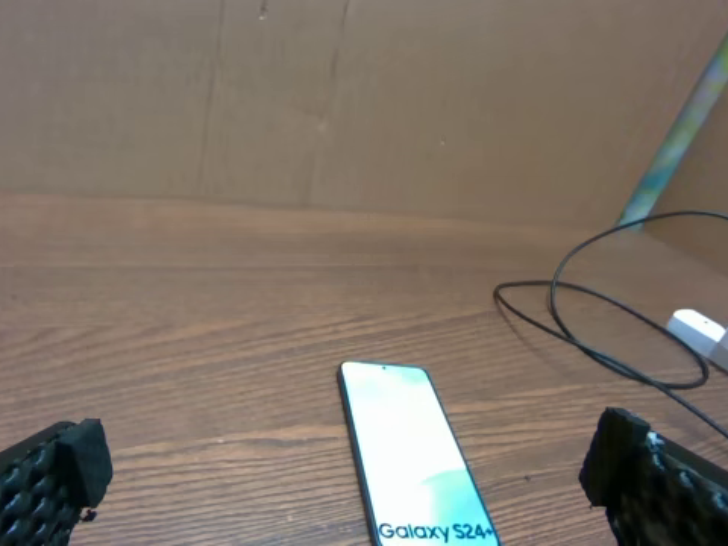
The picture puts the surface at 156,99 at a depth of 0.533 m.
Relative to the camera, the surface at 219,117 sits at a depth of 0.571 m.
The camera sees the surface at 109,423 at a depth of 0.290 m.
The distance from the camera to the surface at 692,191 is 0.980 m.
The surface at 316,360 has a depth from the camera of 0.400 m.
Measured from the camera, the closer of the surface at 37,225 and the surface at 379,448 is the surface at 379,448.
